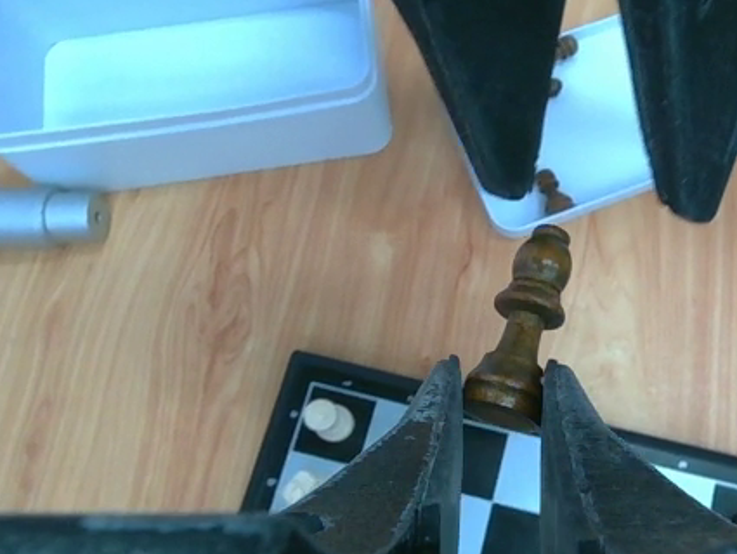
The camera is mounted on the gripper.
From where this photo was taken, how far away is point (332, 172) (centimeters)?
approx. 41.5 cm
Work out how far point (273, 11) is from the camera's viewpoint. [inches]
approx. 17.7 in
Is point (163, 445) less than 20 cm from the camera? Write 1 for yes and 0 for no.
0
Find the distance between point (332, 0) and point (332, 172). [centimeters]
approx. 10.7 cm
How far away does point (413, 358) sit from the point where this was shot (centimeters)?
approx. 37.5 cm
